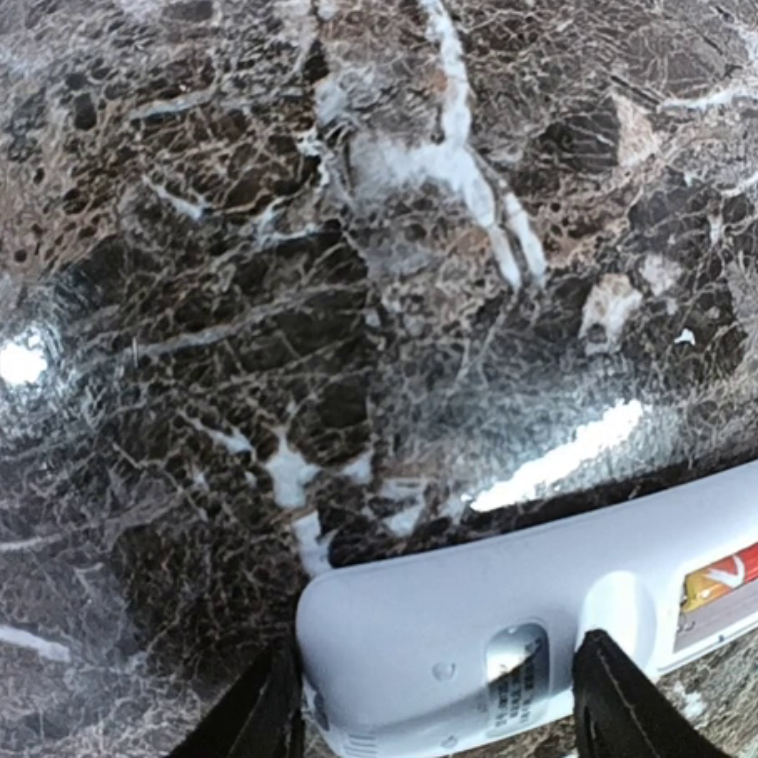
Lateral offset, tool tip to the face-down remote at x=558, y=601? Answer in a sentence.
The horizontal offset in the image from the tool tip to the face-down remote at x=558, y=601 is 2 cm to the right.
